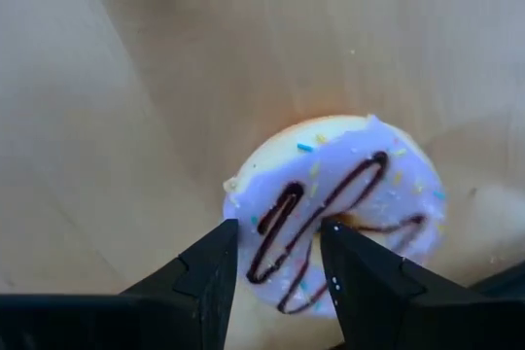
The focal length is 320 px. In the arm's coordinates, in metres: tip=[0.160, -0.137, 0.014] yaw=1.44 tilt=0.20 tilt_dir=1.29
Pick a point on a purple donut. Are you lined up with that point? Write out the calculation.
Purple donut: at (338, 210)
Going straight down, the gripper lands at: (282, 232)
Error right in the picture ~ 0.020 m
Error up in the picture ~ 0.008 m
Picture right, in the arm's axes = (cos(yaw), sin(yaw)) = (cos(1.44), sin(1.44)) = (0.130, 0.991)
Picture up, in the arm's axes = (-sin(yaw), cos(yaw)) = (-0.991, 0.130)
Move = error right * picture right + error up * picture up = 0.020 * (0.130, 0.991) + 0.008 * (-0.991, 0.130) = (-0.005, 0.021) m
Target = tip + move = (0.160, -0.137) + (-0.005, 0.021) = (0.155, -0.116) m
Distance to move = sqrt((-0.005)**2 + 0.021**2) = 0.022 m
Lined up (within 0.02 m)? 0.022 >= 0.02, so no
